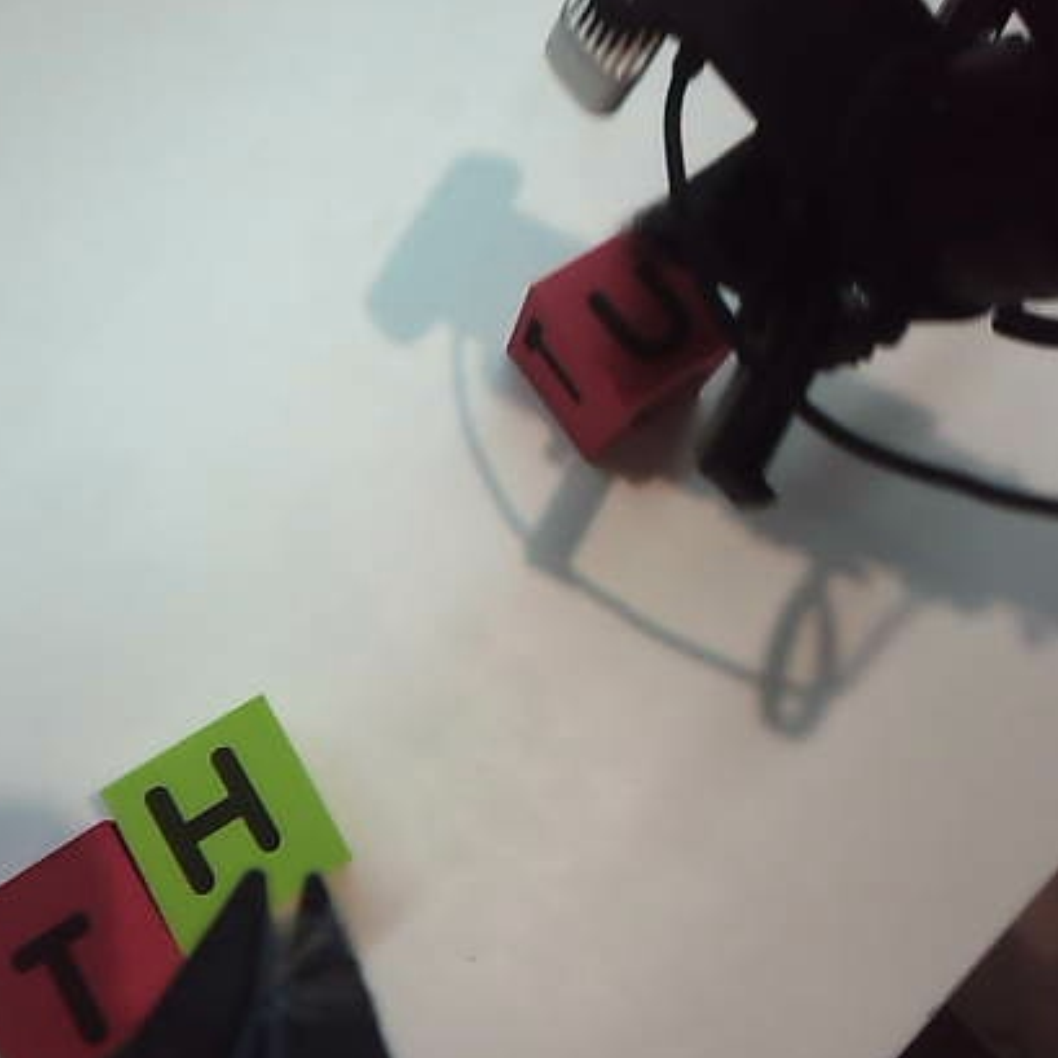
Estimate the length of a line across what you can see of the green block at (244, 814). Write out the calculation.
Real span ≈ 5.0 cm
Edges: (141, 869), (310, 779)
Span in the image = √((310 - 141)² + (869 - 779)²) = 191 px
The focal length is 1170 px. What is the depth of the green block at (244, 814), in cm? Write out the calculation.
Distance = focal length × real span / span in the image = 1170 × 5.0 / 191 = 30.6 cm
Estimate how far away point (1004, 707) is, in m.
0.39
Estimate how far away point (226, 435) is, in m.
0.41
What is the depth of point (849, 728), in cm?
38.7
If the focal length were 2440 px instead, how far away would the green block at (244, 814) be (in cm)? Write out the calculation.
Distance = focal length × real span / span in the image = 2440 × 5.0 / 191 = 63.9 cm
